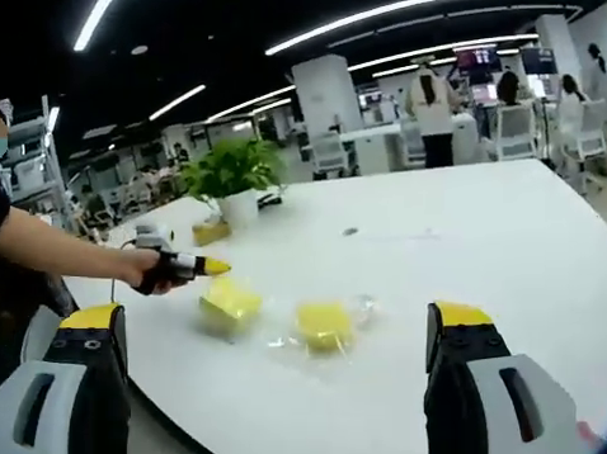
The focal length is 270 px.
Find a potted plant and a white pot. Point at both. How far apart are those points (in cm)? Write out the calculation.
Potted plant: at (240, 166), depth ≈ 91.3 cm
White pot: at (240, 208), depth ≈ 94.2 cm
Offset across the image ≈ 14.5 cm
Depth offset = 94.2 - 91.3 = 2.9 cm
Distance = √(offset across the image² + depth offset²) = √(14.5² + 2.9²) = 14.8 cm
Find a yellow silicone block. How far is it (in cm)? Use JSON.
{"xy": [325, 322], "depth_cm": 33.4}
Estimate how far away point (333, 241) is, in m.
0.66
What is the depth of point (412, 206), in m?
0.71
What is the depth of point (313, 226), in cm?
80.3
